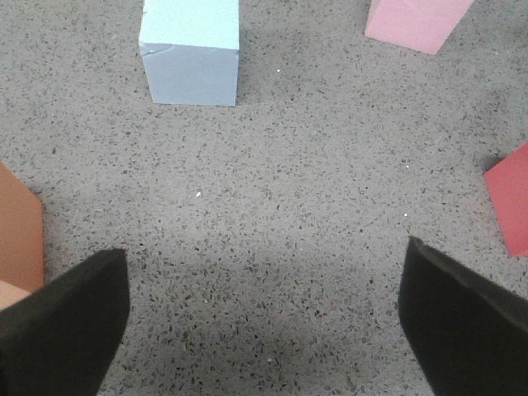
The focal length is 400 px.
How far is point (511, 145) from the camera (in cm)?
31.4
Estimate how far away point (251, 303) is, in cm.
24.1
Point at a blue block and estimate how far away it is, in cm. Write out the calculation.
Position in the image: (190, 47)
Opposite edges: (141, 52), (238, 52)
Apparent size = 238 - 141 = 97 px
Physical size ~ 5.9 cm
Depth = focal length * physical size / apparent size = 400 * 5.9 / 97 = 24.3 cm
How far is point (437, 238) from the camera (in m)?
0.274
